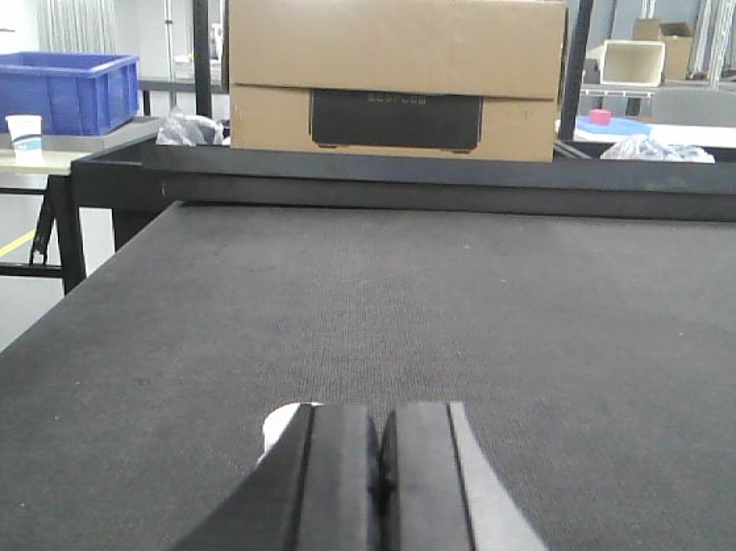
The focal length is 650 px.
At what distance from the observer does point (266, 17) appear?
91.5 cm

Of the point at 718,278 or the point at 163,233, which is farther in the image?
the point at 163,233

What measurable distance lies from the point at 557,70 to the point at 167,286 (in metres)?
0.723

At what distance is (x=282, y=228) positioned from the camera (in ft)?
2.723

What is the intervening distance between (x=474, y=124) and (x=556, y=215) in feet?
0.615

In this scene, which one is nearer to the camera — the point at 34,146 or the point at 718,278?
the point at 718,278

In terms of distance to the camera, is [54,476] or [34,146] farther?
[34,146]

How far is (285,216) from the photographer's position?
891mm

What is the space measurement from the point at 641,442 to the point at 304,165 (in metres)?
0.641

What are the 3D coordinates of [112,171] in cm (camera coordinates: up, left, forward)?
(20.2, 49.5, 126.1)

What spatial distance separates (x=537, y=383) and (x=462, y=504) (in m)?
0.406

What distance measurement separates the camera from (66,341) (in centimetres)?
52.3

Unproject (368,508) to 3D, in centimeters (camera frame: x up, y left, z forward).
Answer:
(-2.9, 0.0, 8.3)

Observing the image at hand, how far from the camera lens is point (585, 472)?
37.5 cm

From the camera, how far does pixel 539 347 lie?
0.527 m

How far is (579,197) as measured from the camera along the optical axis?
93.4cm

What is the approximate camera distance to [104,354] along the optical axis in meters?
0.500

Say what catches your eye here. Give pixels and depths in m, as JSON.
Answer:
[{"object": "blue crate", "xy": [53, 84], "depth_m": 1.464}, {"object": "worktop", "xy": [13, 158], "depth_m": 1.432}, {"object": "paper cup", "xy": [25, 129], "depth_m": 1.435}, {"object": "black panel", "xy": [394, 116], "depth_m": 0.972}, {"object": "cardboard box", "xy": [394, 74], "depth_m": 0.952}]
